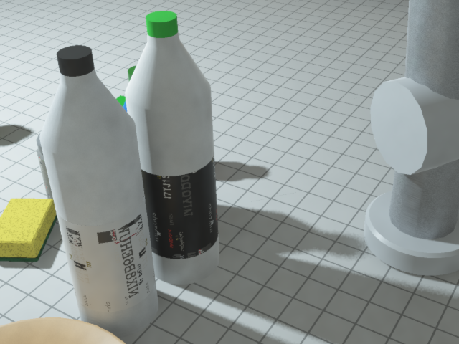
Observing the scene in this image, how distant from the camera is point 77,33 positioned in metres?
1.411

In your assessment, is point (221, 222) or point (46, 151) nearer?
point (46, 151)

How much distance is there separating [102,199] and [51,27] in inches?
37.78

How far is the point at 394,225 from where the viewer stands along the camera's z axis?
2.565 ft

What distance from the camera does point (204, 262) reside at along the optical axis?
75.4 centimetres

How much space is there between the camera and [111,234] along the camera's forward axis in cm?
61.8

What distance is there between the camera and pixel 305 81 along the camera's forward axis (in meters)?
1.187

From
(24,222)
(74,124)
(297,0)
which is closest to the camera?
(74,124)

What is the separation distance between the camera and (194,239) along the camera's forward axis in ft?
2.385

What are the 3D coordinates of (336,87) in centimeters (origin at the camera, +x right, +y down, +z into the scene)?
(19.1, -15.3, 116.4)

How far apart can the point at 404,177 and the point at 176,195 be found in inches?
10.25

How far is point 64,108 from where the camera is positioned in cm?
56.3

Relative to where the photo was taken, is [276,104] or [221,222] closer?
[221,222]

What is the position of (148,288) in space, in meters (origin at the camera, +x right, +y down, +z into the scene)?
(-0.086, 0.124, 0.689)

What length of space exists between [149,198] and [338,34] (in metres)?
0.798

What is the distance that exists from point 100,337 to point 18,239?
0.191 metres

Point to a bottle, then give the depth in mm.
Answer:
[175, 154], 658 mm

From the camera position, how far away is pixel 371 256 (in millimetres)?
790
